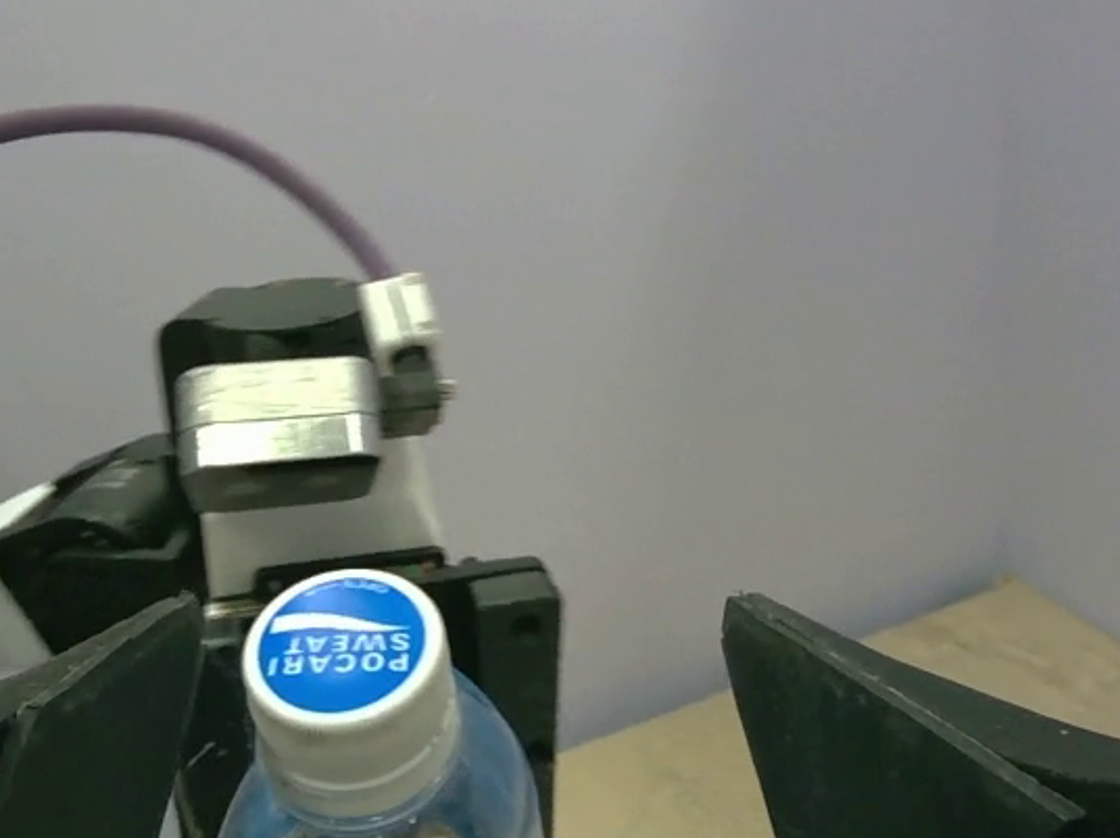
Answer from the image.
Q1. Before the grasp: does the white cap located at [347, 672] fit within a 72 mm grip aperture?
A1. yes

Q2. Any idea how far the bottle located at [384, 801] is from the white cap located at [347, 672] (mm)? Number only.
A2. 22

